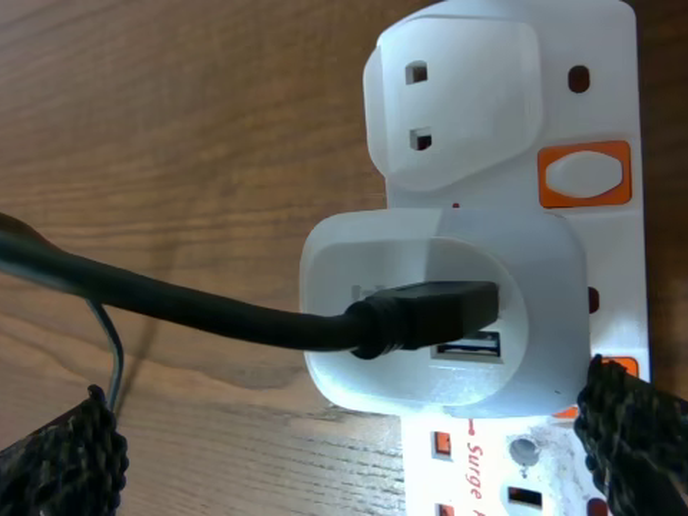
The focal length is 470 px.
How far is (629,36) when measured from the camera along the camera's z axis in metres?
0.11

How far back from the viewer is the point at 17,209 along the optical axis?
0.28 m

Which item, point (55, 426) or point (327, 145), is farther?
point (327, 145)

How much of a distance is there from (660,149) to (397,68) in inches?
3.00

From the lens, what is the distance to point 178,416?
22.6 cm

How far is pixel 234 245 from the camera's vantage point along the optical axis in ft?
0.66

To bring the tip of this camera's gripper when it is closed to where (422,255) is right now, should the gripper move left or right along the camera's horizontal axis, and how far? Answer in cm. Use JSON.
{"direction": "right", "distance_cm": 2.0}

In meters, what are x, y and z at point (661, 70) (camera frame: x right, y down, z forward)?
(0.087, -0.051, 0.128)

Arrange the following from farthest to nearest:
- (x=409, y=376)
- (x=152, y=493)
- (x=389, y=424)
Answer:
(x=152, y=493) > (x=389, y=424) > (x=409, y=376)

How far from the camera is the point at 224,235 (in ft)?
0.67

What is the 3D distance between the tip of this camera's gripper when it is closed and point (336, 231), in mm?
45

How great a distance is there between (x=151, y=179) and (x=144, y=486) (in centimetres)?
16.1

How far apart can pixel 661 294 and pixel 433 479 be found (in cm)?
8.5

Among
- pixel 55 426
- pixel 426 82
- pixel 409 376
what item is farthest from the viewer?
pixel 426 82

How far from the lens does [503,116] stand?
117 millimetres

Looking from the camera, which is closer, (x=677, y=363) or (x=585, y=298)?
(x=585, y=298)

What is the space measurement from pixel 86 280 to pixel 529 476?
12.1 centimetres

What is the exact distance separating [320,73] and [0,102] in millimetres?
231

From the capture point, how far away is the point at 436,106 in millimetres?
126

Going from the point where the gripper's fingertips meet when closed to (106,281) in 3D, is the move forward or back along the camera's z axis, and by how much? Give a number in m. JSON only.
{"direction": "back", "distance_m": 0.037}

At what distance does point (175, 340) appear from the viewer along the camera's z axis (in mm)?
223

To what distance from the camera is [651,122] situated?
13.0 centimetres

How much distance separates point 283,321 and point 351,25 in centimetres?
14.2

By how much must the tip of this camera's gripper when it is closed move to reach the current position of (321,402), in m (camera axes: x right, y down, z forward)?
(-0.006, 0.023, 0.092)

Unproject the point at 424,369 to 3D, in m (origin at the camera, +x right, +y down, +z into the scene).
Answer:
(0.018, 0.025, 0.105)

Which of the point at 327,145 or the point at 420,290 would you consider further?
the point at 327,145

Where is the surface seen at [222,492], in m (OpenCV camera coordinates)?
(-0.057, 0.110, 0.217)
